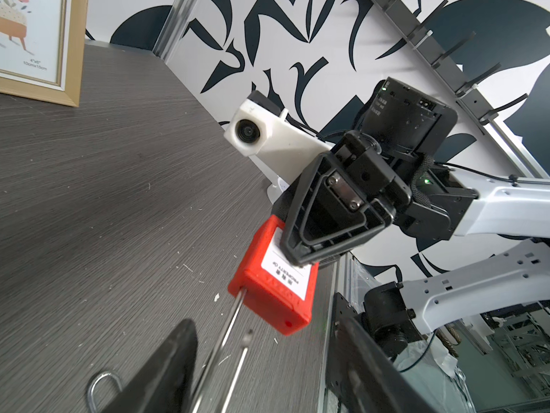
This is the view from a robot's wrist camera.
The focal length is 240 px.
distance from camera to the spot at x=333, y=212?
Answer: about 17.1 cm
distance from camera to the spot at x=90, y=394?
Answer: about 20.3 cm
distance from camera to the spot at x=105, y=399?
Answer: about 21.0 cm
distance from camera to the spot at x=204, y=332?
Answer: about 30.4 cm
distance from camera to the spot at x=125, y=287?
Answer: about 26.7 cm
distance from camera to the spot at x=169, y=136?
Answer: about 47.0 cm
